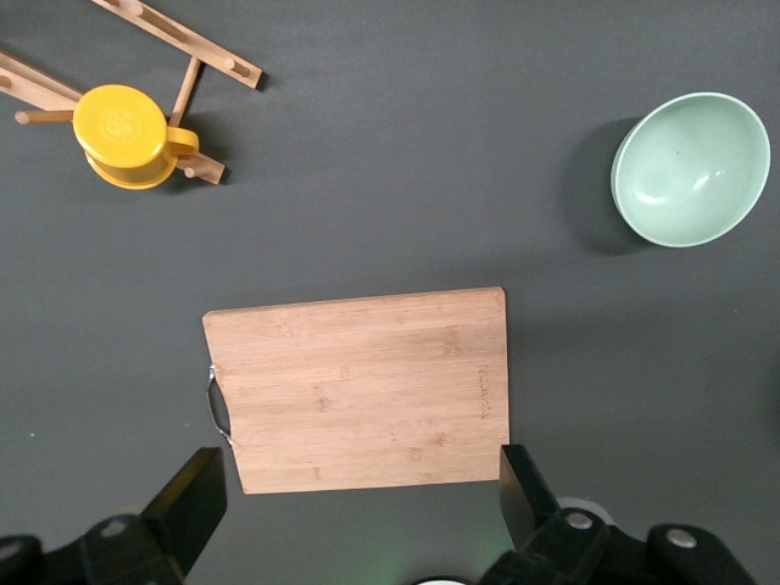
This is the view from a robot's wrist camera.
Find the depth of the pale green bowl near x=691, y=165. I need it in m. ~0.459 meters
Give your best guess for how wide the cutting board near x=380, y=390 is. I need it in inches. ~12.9 inches
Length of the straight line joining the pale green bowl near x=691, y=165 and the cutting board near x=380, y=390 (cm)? ~39.6 centimeters
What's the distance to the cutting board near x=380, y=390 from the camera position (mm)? ~540 millimeters
